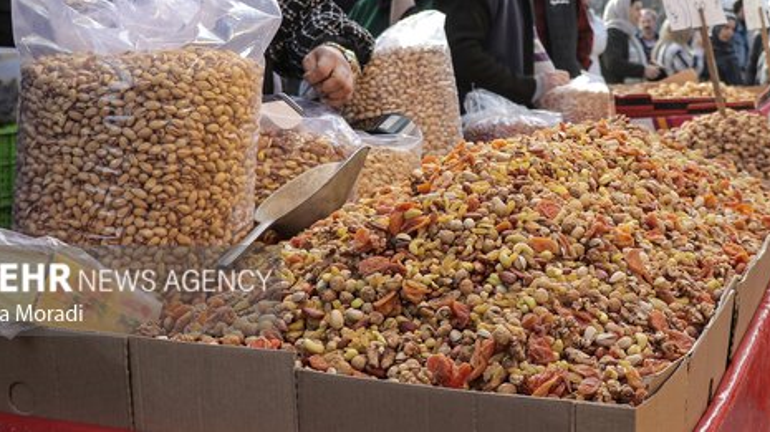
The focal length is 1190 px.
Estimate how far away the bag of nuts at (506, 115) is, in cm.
378.8
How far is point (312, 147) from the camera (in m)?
2.305
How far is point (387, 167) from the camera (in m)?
2.525
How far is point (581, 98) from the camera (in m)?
4.121
